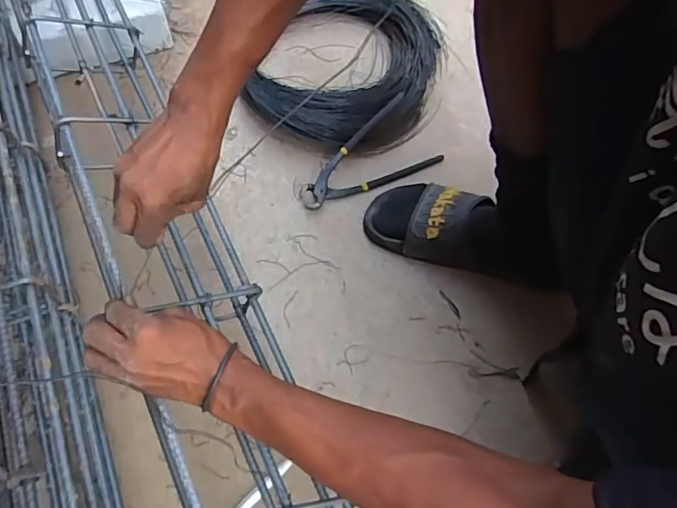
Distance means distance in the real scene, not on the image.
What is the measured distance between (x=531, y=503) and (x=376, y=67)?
2.234ft

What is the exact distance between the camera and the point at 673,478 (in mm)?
249

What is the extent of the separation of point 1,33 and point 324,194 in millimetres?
513

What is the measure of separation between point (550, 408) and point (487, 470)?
1.003 ft

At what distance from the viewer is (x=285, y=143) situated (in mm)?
745

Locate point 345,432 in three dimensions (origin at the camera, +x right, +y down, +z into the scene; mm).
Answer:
(4, 120, 341)

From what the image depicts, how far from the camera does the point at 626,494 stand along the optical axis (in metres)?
0.249

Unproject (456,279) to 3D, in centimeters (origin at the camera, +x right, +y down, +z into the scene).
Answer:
(15.1, 3.3, 66.4)

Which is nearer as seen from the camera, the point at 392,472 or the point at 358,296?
the point at 392,472

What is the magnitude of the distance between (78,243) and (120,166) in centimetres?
33.5

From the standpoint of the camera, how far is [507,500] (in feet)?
0.954

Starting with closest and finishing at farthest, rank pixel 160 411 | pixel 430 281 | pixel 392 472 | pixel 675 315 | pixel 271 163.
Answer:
pixel 675 315
pixel 392 472
pixel 160 411
pixel 430 281
pixel 271 163

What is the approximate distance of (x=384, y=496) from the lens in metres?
0.317

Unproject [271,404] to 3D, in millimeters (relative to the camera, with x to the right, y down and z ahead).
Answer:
(-49, 110, 363)

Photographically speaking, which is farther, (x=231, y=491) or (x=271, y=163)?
(x=271, y=163)

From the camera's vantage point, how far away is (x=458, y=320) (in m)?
0.639

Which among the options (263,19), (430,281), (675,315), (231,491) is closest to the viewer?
(675,315)

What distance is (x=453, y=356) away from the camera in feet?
2.030

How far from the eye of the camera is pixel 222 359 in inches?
15.46

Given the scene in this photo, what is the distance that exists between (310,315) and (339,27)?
0.470m

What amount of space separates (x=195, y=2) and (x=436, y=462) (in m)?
0.848

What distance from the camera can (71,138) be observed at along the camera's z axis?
20.06 inches
